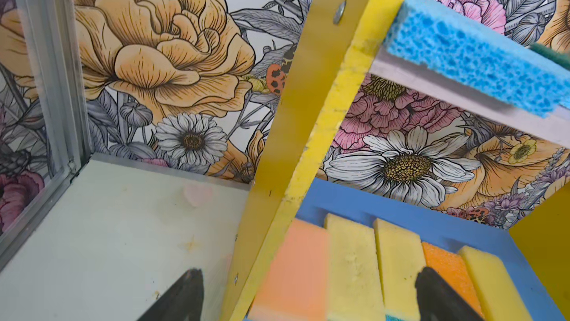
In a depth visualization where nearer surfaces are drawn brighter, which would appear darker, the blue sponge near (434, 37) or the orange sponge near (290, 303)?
The orange sponge.
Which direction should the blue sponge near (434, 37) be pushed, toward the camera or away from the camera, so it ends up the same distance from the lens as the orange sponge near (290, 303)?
Away from the camera.
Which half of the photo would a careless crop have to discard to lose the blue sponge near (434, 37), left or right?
Right.
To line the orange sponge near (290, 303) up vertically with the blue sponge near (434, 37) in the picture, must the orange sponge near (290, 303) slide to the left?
No.
